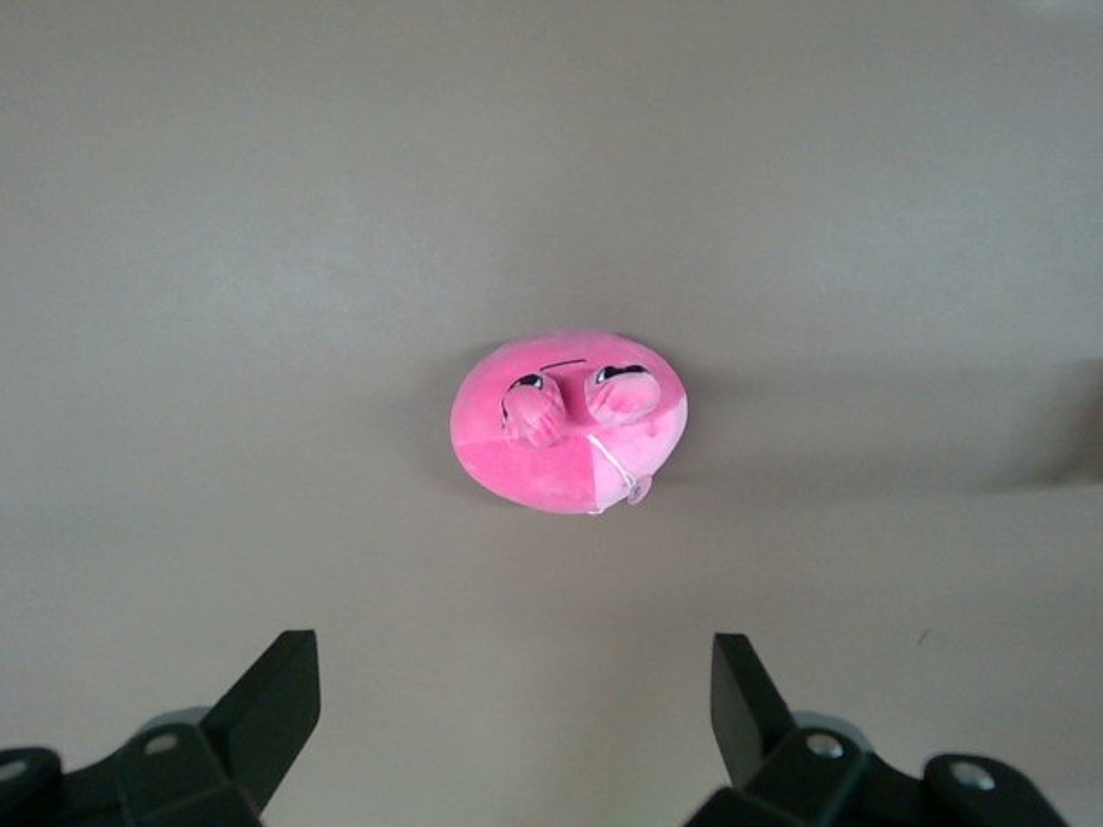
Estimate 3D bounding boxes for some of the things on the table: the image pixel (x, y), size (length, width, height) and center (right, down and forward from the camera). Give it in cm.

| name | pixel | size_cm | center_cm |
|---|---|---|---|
| pink plush toy | [571, 421] | [17.6, 13.7, 18.9] | [1.4, 0.5, 52.8] |

